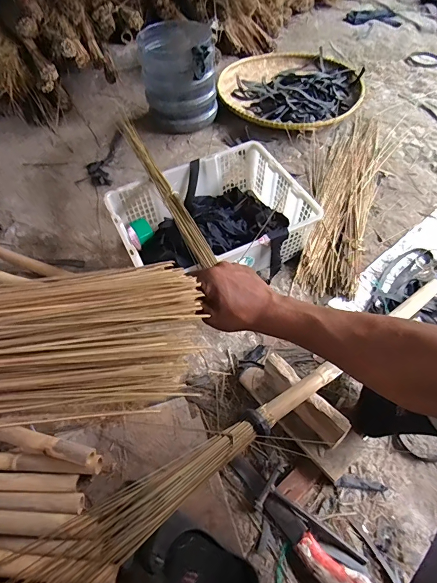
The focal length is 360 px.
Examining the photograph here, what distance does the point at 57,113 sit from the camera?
4.534 feet

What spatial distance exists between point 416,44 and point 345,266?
3.964ft

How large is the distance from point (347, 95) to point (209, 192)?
0.674 metres

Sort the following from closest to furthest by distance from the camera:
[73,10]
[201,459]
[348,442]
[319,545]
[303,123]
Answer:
1. [201,459]
2. [319,545]
3. [348,442]
4. [303,123]
5. [73,10]

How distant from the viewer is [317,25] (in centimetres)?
160.3

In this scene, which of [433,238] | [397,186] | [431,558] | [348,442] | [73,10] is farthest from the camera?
[73,10]

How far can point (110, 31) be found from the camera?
1387 mm

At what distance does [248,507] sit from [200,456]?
0.660ft

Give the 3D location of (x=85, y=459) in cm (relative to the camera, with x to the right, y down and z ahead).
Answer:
(-25.4, 32.1, 69.1)

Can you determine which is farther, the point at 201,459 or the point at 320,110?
the point at 320,110

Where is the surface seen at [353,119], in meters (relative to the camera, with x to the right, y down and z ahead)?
(0.467, -0.595, 1.257)

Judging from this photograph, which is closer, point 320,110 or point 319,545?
point 319,545

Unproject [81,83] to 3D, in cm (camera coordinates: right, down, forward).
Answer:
(-58.4, -88.9, 155.0)

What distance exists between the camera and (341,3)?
1659 millimetres

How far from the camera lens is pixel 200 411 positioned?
784mm

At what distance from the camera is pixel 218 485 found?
0.696 metres

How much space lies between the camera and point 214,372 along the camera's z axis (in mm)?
822

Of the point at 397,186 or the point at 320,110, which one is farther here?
the point at 320,110

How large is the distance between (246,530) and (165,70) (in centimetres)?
121.4

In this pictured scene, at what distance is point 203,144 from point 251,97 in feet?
1.010

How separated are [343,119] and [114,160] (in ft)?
2.605

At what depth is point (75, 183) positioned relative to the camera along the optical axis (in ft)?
4.005

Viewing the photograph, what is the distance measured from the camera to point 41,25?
131.4 cm
